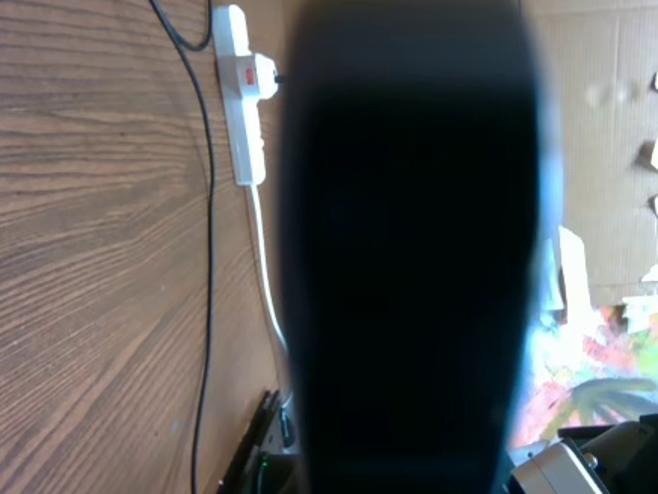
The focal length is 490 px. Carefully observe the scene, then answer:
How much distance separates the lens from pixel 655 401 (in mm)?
1080

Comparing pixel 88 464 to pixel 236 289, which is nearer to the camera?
pixel 88 464

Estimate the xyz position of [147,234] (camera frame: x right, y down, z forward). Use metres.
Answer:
(-0.142, -0.010, 0.409)

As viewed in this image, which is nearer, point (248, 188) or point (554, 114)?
point (248, 188)

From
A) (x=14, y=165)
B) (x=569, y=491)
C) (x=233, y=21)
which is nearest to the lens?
(x=569, y=491)

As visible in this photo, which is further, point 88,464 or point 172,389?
point 172,389

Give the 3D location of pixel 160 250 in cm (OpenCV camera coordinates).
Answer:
(-13.8, 0.3, 42.9)

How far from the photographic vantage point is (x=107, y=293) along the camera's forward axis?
35.4 centimetres

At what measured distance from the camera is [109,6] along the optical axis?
37.6 centimetres

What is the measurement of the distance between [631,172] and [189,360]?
927mm

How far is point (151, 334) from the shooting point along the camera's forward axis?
0.41 m

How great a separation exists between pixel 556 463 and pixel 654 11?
3.306ft

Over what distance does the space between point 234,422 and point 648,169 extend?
3.017ft

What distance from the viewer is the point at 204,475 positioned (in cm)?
47.7

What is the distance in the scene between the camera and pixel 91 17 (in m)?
0.35

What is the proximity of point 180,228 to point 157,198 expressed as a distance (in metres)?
0.04

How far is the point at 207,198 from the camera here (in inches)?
20.93

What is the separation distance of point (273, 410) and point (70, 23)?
49.0cm

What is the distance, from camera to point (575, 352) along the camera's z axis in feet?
3.55

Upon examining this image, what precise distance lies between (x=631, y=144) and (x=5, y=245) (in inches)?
40.88

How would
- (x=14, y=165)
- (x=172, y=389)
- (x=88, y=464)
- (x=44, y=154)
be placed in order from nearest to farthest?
(x=88, y=464) → (x=14, y=165) → (x=44, y=154) → (x=172, y=389)

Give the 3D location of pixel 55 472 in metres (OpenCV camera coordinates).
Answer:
(-0.153, 0.127, 0.295)

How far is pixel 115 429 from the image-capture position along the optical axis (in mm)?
352
